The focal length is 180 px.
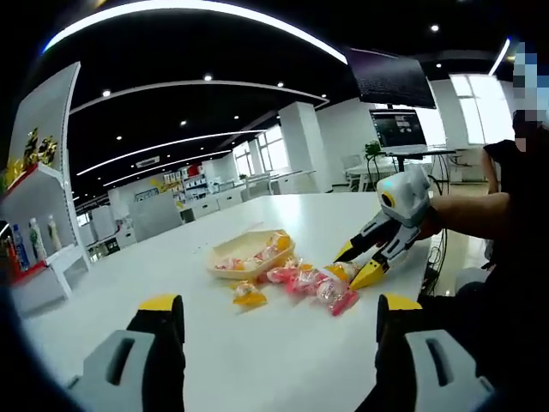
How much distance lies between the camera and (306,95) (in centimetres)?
390.3

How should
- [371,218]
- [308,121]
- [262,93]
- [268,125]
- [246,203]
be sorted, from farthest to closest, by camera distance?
[268,125]
[308,121]
[262,93]
[246,203]
[371,218]

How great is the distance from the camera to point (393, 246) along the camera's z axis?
0.225m

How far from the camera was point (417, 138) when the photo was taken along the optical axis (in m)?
0.753

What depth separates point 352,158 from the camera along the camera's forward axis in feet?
11.228

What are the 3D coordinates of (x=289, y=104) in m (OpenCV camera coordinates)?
(0.239, -2.851, 4.333)

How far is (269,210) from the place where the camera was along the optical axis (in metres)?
0.886

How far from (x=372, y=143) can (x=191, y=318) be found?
2.986 metres

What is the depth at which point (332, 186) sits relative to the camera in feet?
16.440

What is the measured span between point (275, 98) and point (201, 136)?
2469 mm

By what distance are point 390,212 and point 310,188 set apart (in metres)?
3.750

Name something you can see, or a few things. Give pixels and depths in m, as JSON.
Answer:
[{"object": "shallow cream bowl", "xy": [250, 273], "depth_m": 0.304}, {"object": "white table", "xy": [257, 343], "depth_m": 0.177}, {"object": "monitor", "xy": [395, 128], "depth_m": 0.768}]

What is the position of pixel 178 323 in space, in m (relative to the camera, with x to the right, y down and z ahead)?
(-0.054, 0.060, 0.071)

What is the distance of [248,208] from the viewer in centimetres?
110.0

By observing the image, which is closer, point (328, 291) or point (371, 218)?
point (328, 291)

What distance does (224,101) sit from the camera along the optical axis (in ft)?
11.272

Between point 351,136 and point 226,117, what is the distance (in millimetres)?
3417

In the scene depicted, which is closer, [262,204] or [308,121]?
[262,204]
